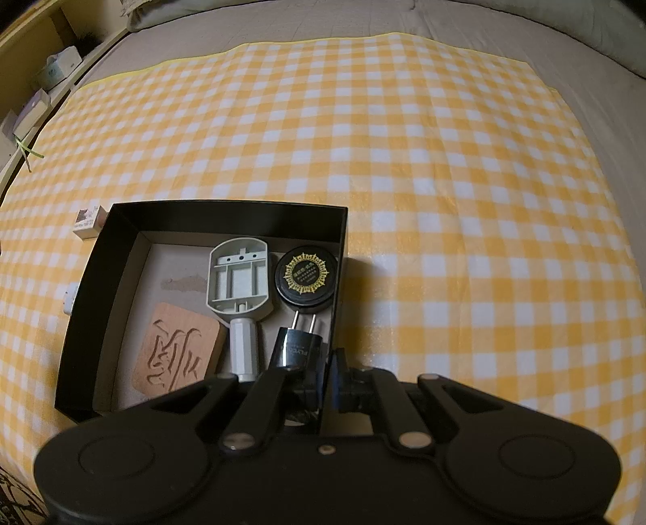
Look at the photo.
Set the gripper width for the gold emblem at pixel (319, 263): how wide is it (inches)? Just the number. 1.2
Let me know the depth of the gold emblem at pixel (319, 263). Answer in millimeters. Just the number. 227
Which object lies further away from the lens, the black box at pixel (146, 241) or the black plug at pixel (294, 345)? black box
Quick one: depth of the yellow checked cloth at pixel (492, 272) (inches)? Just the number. 9.1
